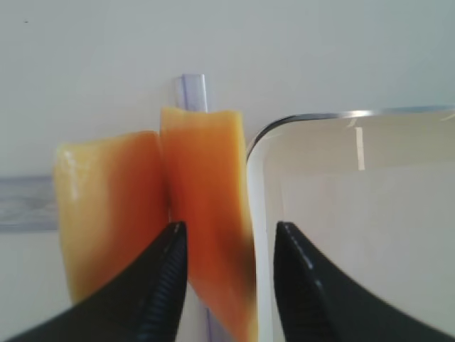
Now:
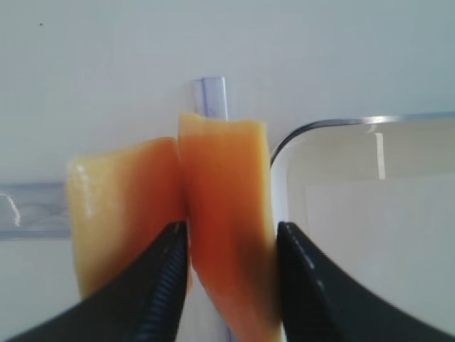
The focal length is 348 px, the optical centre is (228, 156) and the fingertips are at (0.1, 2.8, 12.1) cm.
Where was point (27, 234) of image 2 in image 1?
[10, 228]
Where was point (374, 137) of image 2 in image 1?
[353, 131]
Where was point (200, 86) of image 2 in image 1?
[181, 83]
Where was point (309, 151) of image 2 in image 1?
[286, 144]
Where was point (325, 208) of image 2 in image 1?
[301, 199]
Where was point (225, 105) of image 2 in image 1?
[204, 101]
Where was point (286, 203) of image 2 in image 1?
[263, 195]
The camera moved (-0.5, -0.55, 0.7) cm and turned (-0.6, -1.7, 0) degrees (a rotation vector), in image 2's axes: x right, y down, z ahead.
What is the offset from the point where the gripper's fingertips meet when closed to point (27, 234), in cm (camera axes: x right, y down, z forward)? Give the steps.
In image 1: (10, 228)
Lens distortion: small
Corrected for the turn = (10, 228) rotated by (0.6, 1.7, 0) degrees = (25, 223)
Parallax in y = 223 - 234 = -11 px
Pixels from centre = 223 - 156 = 67 px
Depth = (focal length * move down - pixels from centre * move ahead) / parallax = (348 * (-0.55) - 67 * 0.7) / (-11) = (-191.4 - 46.9) / (-11) = -238.3 / (-11) = 21.7 cm
Right of the camera = (x - centre x) * depth / focal length = (27 - 228) * 21.7 / 348 = -12.5 cm
Down from the camera = (y - centre y) * depth / focal length = (234 - 156) * 21.7 / 348 = 4.9 cm
From the fingertips = (right, down, depth) - fingertips = (-12.5, 4.9, 21.7) - (0.1, 2.8, 12.1) = (-12.6, 2.1, 9.6) cm
Would closing now pinch that exact spot? no
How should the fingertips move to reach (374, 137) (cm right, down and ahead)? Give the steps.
In image 1: (353, 131)
Lens distortion: small
Corrected for the turn = (353, 131) rotated by (0.6, 1.7, 0) degrees = (365, 127)
Parallax in y = 127 - 137 = -10 px
Pixels from centre = 127 - 156 = -29 px
Depth = (focal length * move down - pixels from centre * move ahead) / parallax = (348 * (-0.55) - (-29) * 0.7) / (-10) = (-191.4 - (-20.3)) / (-10) = -171.1 / (-10) = 17.1 cm
Right of the camera = (x - centre x) * depth / focal length = (374 - 228) * 17.1 / 348 = 7.2 cm
Down from the camera = (y - centre y) * depth / focal length = (137 - 156) * 17.1 / 348 = -0.9 cm
From the fingertips = (right, down, depth) - fingertips = (7.2, -0.9, 17.1) - (0.1, 2.8, 12.1) = (7.1, -3.7, 5.0) cm
Would closing now pinch that exact spot? no
